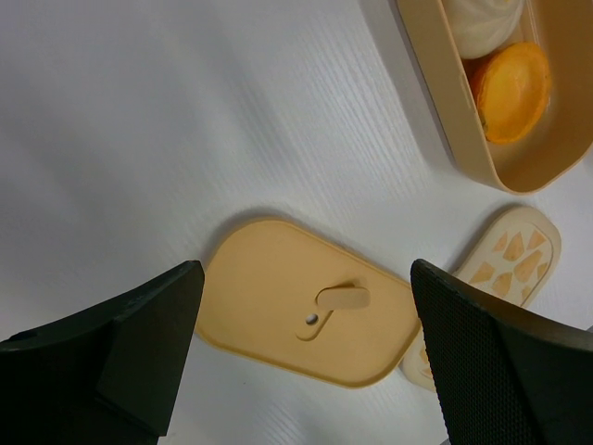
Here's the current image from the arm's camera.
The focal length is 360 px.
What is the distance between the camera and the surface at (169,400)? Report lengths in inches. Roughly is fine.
Estimated at 5 inches.

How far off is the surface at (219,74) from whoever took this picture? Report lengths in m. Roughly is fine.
The depth is 0.20 metres.

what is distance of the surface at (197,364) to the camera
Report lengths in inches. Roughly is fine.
It's roughly 10 inches from the lens.

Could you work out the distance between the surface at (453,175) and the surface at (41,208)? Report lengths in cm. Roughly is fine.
Looks like 27 centimetres.

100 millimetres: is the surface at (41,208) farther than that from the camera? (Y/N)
Y

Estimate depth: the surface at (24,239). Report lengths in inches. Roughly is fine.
Roughly 8 inches.

